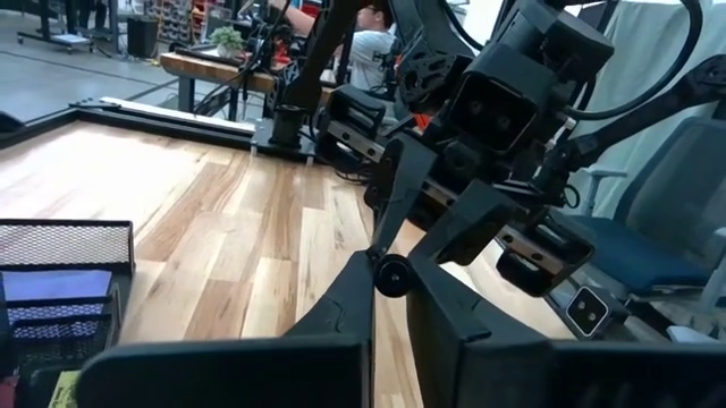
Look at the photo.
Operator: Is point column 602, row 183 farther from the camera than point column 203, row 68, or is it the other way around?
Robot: Point column 602, row 183.
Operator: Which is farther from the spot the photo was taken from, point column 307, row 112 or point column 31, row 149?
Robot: Point column 307, row 112.
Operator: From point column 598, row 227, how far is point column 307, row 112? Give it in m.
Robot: Approx. 1.76 m.
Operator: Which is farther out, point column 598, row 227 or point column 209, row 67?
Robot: Point column 598, row 227.
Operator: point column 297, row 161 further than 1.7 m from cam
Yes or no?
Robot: No.
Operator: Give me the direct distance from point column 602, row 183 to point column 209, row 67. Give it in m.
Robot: Approx. 2.14 m.
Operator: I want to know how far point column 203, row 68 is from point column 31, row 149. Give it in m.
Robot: Approx. 1.19 m.
